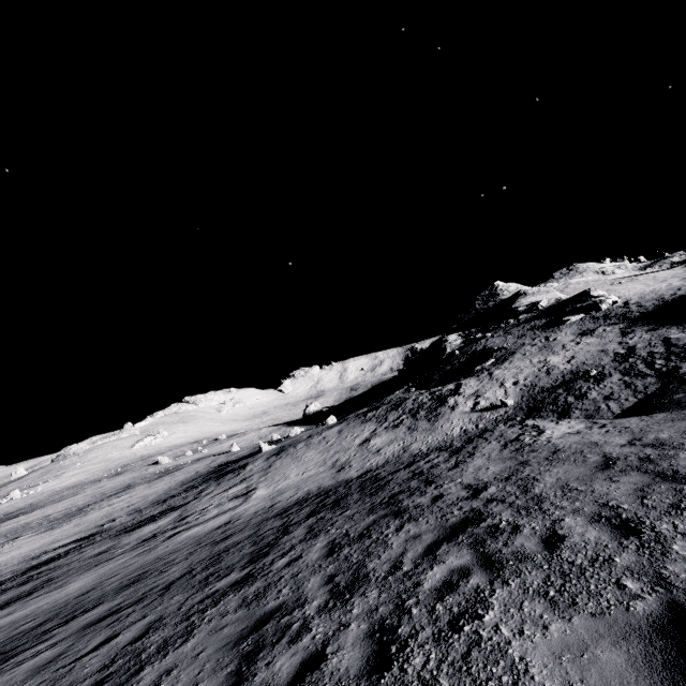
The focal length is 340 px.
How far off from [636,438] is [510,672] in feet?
28.3

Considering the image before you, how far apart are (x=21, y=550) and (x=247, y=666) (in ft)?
101

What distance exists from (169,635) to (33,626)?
6979 millimetres

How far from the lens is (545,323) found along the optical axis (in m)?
42.6

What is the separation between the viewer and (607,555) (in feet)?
15.7

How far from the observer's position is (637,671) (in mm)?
3064

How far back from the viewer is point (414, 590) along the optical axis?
17.8ft

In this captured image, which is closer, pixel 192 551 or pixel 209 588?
pixel 209 588

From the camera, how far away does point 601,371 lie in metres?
19.2

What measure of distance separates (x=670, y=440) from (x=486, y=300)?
222 feet

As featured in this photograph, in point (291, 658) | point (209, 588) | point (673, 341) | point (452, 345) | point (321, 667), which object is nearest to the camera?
point (321, 667)

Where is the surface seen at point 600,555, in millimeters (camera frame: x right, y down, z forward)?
(3623, 2990, 4820)

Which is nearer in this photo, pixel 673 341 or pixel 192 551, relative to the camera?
pixel 192 551

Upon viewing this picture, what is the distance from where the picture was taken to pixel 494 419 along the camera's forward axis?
64.0ft

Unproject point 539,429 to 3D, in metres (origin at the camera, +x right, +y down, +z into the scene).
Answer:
(8.34, 3.66, 14.55)

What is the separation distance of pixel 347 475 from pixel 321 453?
23.1 feet

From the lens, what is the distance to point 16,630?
1008 centimetres

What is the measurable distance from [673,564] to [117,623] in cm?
1096

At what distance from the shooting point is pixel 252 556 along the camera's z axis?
976cm

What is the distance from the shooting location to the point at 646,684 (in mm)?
2932

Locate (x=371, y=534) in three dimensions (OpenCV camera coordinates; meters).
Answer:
(0.69, 4.68, 8.38)

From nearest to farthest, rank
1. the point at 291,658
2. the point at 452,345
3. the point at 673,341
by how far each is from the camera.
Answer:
the point at 291,658, the point at 673,341, the point at 452,345

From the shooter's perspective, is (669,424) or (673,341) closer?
(669,424)
